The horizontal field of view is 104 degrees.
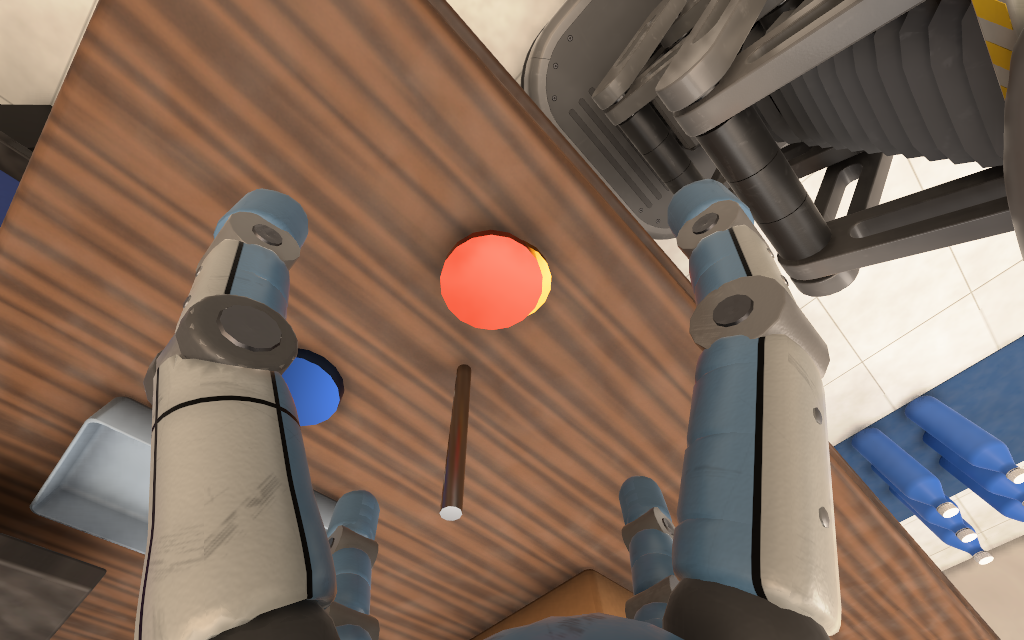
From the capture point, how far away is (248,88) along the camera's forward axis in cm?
23.0

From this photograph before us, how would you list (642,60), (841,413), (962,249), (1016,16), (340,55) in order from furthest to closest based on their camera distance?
(841,413), (962,249), (642,60), (340,55), (1016,16)

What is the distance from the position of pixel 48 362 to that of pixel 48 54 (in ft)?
3.054

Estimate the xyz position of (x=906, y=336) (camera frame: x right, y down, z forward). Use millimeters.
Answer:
(1211, 51, 1225)

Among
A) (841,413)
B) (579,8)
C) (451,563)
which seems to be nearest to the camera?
(451,563)

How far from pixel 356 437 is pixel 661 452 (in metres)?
0.287

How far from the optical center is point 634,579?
113mm

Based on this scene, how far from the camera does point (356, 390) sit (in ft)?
1.094

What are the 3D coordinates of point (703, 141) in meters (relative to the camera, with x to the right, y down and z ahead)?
(0.158, -0.147, 0.330)

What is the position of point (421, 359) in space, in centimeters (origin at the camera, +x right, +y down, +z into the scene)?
(-7.3, 3.2, 32.2)

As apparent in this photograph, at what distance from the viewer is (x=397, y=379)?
33.0 centimetres

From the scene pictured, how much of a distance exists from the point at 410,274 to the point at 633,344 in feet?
0.605

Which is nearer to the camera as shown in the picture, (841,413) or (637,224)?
(637,224)

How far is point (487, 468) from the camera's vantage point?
38.5cm

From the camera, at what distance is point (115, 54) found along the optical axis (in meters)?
0.219

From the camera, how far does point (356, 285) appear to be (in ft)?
0.951

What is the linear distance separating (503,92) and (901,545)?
675 mm

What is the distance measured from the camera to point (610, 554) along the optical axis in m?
0.461

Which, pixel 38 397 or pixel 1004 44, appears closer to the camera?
pixel 1004 44

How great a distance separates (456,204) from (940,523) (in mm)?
1868

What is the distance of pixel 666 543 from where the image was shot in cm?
11.9

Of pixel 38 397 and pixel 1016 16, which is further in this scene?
pixel 38 397
